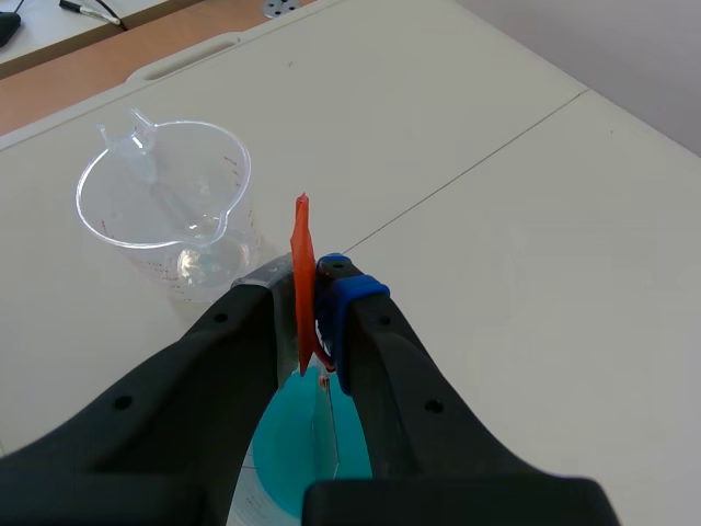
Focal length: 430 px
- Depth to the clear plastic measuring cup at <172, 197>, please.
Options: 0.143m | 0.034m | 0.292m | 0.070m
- 0.292m
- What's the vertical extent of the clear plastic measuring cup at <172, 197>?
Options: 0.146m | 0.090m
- 0.090m
